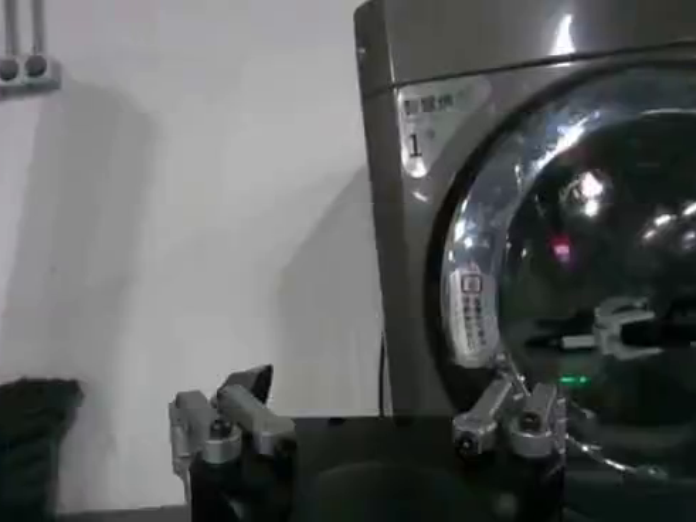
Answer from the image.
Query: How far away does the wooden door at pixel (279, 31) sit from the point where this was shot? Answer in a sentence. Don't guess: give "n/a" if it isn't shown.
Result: n/a
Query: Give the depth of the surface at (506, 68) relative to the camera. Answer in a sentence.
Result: From where the picture was taken, the surface at (506, 68) is about 0.63m away.
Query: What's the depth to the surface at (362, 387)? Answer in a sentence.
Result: The surface at (362, 387) appears at a camera distance of 1.40m.
